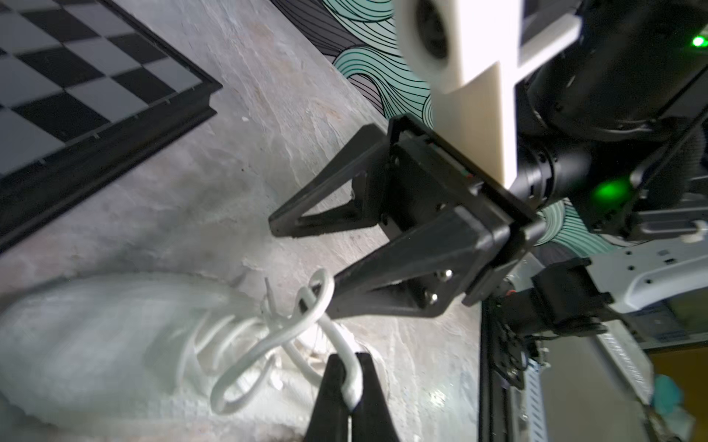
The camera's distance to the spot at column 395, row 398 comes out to 26.2 cm.
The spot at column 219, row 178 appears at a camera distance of 27.0 cm.
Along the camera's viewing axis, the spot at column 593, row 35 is 11.9 cm out.
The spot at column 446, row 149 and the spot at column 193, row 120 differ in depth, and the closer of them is the spot at column 446, row 149.
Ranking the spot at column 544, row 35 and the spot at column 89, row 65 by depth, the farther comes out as the spot at column 89, row 65.
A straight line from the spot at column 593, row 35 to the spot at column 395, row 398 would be 30.2 cm long.
